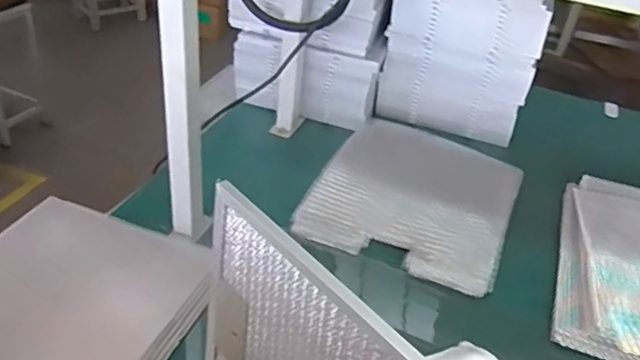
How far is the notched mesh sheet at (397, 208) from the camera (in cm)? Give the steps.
Opposite edges: (310, 185), (502, 250)
Physical span ≈ 30.3 cm
Span in the image = sqrt((502 - 310)^2 + (250 - 185)^2) = 203 px
Focal length ≈ 580 px
Distance from the camera = focal length * physical span / span in the image = 580 * 30.3 / 203 = 86.6 cm
